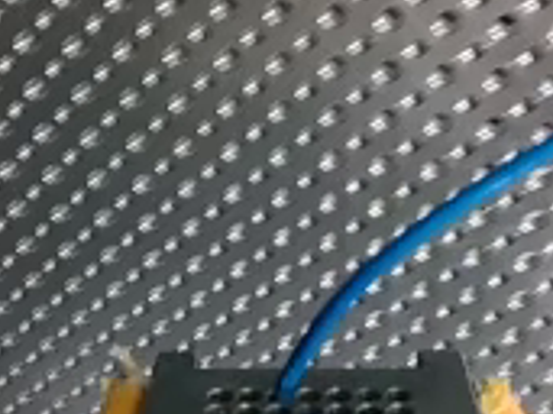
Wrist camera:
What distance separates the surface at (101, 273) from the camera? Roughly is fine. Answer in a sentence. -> Along the camera's viewing axis, the surface at (101, 273) is 44 centimeters out.
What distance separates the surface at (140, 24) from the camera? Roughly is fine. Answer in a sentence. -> Along the camera's viewing axis, the surface at (140, 24) is 37 centimeters out.
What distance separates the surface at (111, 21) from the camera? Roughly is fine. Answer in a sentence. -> Along the camera's viewing axis, the surface at (111, 21) is 37 centimeters out.
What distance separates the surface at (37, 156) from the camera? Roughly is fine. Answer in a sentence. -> Along the camera's viewing axis, the surface at (37, 156) is 42 centimeters out.
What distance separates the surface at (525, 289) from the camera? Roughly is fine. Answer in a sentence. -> Along the camera's viewing axis, the surface at (525, 289) is 40 centimeters out.
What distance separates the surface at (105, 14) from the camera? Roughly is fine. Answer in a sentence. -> Along the camera's viewing axis, the surface at (105, 14) is 37 centimeters out.
